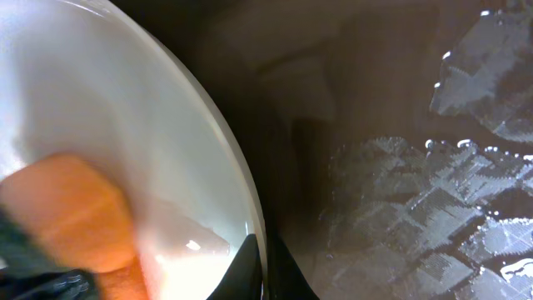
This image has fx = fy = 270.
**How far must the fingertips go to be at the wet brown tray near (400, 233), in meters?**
0.045 meters.

